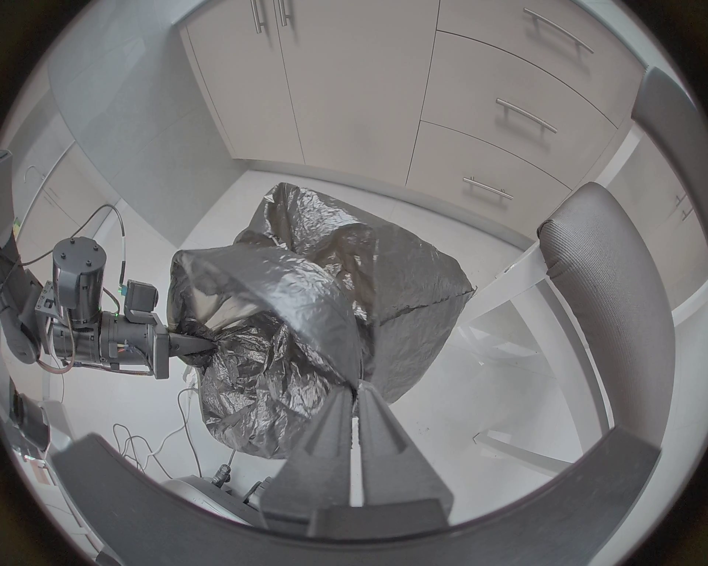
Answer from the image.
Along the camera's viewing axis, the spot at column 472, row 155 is 15.2 inches out.
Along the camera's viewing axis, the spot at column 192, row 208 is 24.4 inches out.
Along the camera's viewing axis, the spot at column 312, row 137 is 20.4 inches out.
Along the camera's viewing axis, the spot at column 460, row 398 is 16.6 inches out.
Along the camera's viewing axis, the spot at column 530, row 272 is 5.1 inches out.
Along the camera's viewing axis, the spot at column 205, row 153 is 22.2 inches out.
